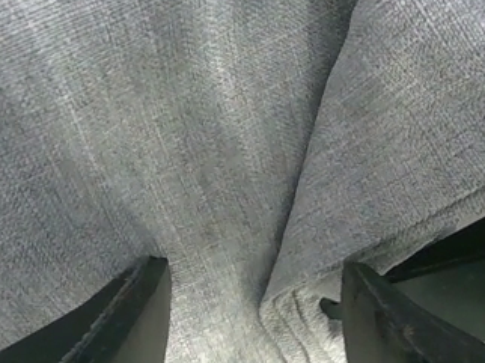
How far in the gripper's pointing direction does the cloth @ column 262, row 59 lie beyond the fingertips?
3.8 centimetres.
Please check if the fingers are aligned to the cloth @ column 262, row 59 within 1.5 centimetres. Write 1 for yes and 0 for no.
0
